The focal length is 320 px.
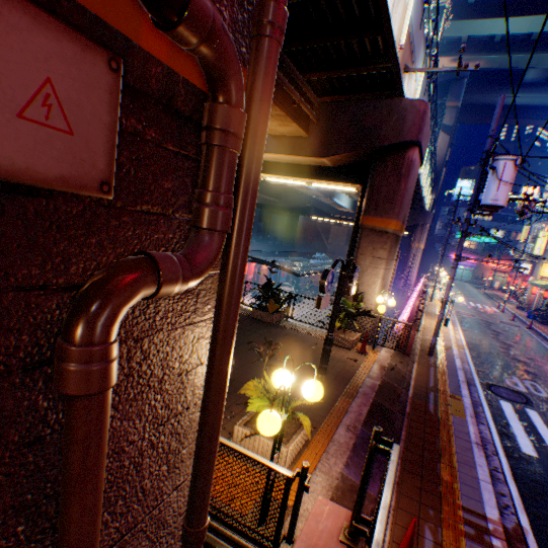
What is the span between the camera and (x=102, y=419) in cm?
155

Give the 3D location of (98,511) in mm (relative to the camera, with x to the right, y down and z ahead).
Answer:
(-903, 1228, 1648)

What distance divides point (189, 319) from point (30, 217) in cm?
129

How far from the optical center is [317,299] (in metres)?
6.80

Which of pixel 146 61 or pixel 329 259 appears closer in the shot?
pixel 146 61

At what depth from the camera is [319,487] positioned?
4838 mm

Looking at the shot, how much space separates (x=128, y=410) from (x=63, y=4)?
211 centimetres

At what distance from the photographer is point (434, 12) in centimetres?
2807

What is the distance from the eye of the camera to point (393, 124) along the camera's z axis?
11896mm

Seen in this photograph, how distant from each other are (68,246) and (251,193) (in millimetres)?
1170

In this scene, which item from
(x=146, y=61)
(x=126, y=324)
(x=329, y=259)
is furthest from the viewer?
(x=329, y=259)

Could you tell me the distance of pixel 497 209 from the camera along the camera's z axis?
11.8 m

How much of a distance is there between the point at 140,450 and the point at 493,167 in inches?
519

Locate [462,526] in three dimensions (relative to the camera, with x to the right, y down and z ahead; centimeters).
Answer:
(298, 399, 476)

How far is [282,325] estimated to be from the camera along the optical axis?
13.2 m

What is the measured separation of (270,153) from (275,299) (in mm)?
6236

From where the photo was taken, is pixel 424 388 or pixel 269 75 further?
pixel 424 388

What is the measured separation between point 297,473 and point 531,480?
20.2 ft

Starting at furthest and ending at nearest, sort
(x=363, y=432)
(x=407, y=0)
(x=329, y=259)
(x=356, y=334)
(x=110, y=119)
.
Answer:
(x=329, y=259), (x=356, y=334), (x=407, y=0), (x=363, y=432), (x=110, y=119)

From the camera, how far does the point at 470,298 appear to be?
38599 millimetres

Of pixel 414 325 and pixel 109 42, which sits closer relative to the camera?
pixel 109 42

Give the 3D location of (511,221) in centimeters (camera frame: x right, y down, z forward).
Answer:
(4740, -1039, 6326)

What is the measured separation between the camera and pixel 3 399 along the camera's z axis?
148 centimetres
